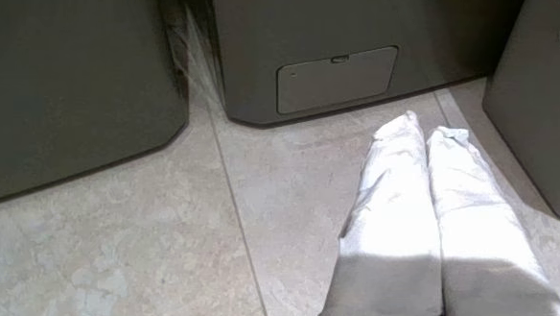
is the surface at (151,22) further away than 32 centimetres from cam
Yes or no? yes
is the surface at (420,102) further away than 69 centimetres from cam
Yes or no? yes
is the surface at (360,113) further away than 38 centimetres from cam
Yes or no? yes
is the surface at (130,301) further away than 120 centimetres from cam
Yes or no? no
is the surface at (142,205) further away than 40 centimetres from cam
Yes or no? yes
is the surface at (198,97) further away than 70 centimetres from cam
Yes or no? yes
